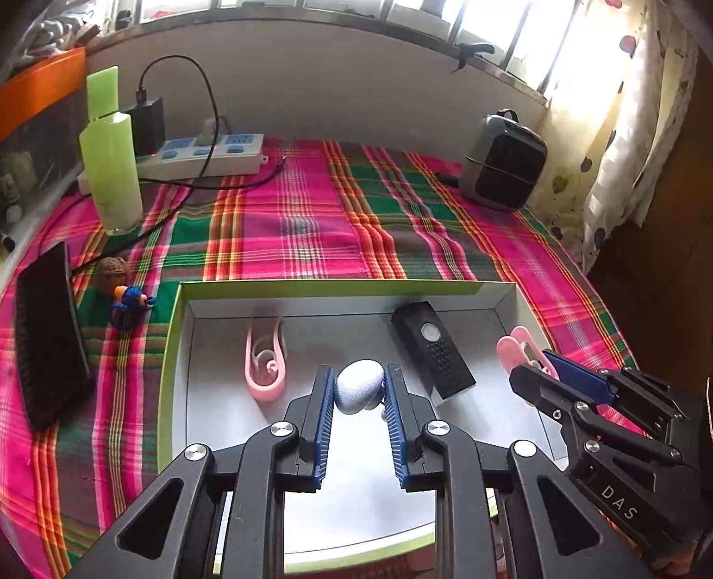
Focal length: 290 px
**Question:** Is pixel (529,96) farther from the camera than the open box near (340,289)?
Options: No | Yes
**Answer:** Yes

**Question:** What's the depth of pixel (332,75) in this frame?
Options: 38 centimeters | 18 centimeters
**Answer:** 38 centimeters

**Question:** From this vantage point, how far off is pixel (174,101)?
Options: 17 centimeters | 32 centimeters
**Answer:** 32 centimeters

